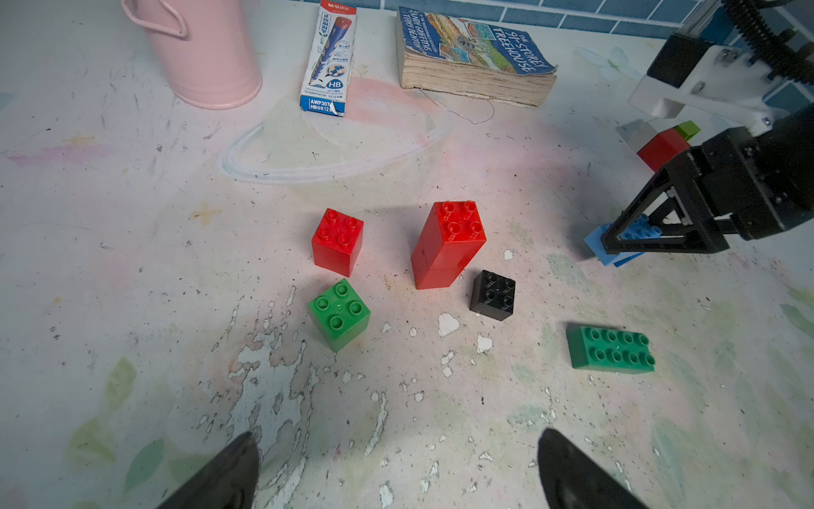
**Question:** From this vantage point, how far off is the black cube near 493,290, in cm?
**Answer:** Approximately 24.4 cm

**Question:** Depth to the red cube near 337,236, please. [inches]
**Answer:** Approximately 8.8 in

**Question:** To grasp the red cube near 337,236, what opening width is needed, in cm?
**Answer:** Approximately 3.6 cm

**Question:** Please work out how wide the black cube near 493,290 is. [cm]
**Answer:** Approximately 3.5 cm

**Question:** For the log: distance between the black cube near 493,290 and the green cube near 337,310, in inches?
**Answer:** Approximately 5.2 in

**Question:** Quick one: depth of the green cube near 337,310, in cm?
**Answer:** Approximately 20.0 cm

